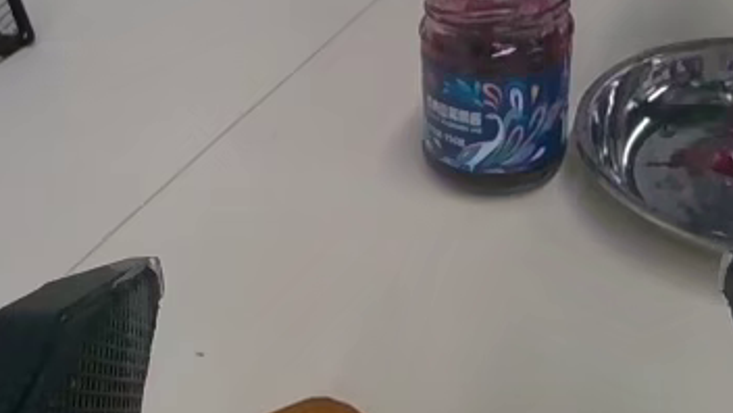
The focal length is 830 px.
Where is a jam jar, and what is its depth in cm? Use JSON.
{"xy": [494, 44], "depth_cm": 27.9}
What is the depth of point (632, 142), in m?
0.324
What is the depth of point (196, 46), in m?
0.447
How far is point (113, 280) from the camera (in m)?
0.089
